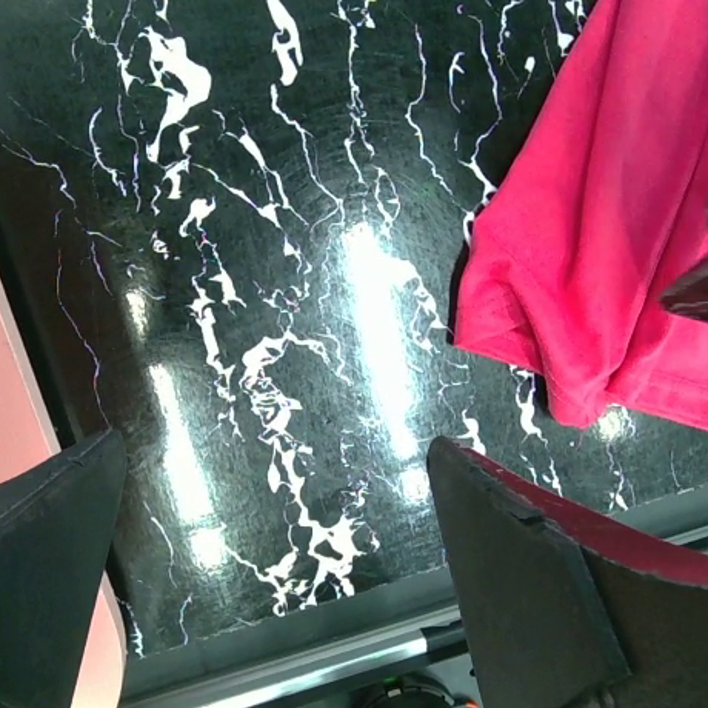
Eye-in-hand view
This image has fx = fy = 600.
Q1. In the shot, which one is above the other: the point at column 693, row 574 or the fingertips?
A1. the fingertips

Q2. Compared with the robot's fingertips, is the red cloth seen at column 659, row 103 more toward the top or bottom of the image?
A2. top

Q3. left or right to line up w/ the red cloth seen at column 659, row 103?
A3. right

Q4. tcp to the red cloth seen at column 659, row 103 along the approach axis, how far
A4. 219 mm

